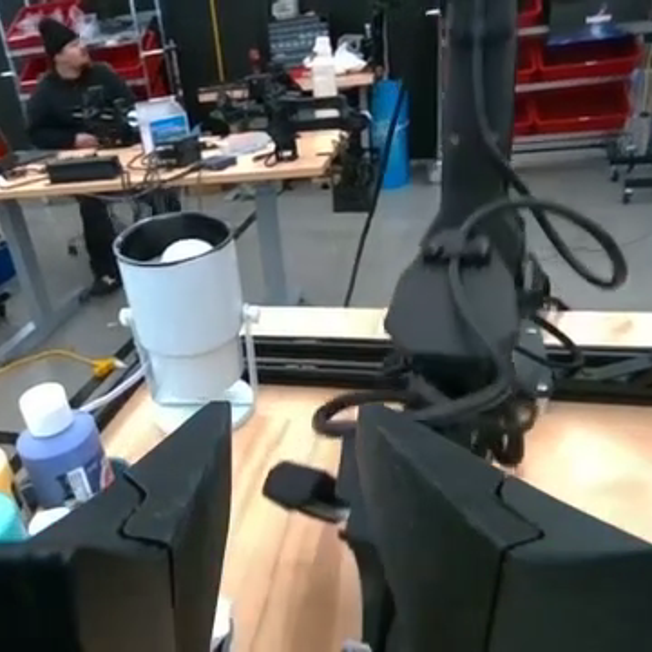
**Question:** left/right + up/down from the gripper axis to the bottles at (31,451)
Measure in centimetres.
**Answer:** 14.0 centimetres to the left, then 13.5 centimetres down

**Question:** Depth estimate for the bottles at (31,451), please. Measure in centimetres.
**Answer:** 35.6 centimetres

